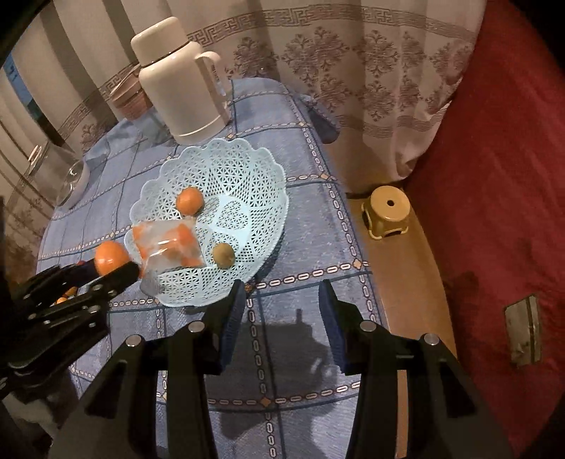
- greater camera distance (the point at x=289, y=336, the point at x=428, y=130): The point at x=428, y=130
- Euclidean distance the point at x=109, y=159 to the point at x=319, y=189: 54 cm
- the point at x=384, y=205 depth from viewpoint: 88 cm
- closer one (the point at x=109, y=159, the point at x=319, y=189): The point at x=319, y=189
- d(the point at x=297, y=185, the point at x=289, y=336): 19 cm
